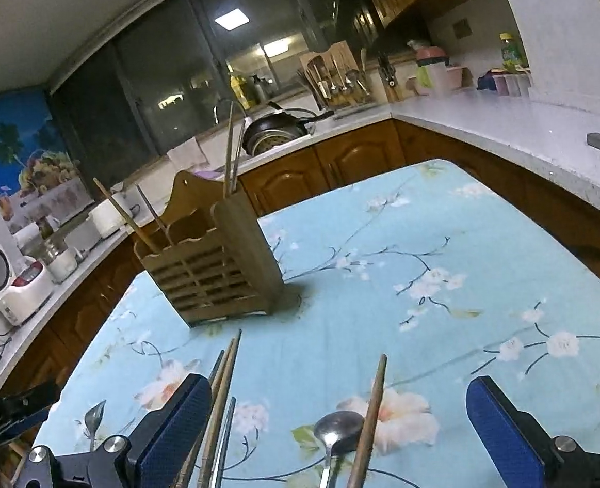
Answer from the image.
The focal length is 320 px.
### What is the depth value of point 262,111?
Around 172.1 centimeters.

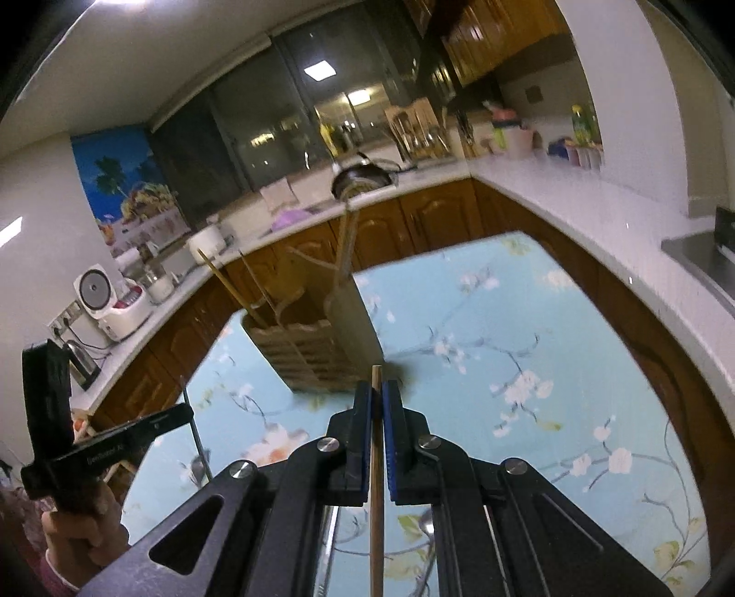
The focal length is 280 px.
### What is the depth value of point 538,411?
Around 23.6 centimeters.

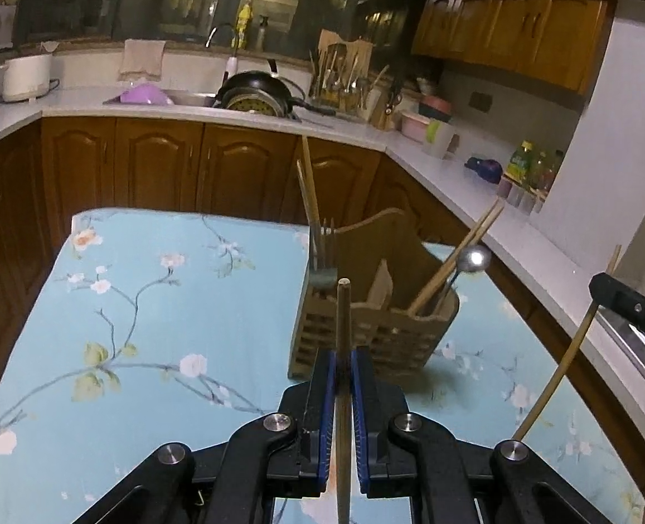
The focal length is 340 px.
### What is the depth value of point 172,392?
Around 29.6 centimeters.

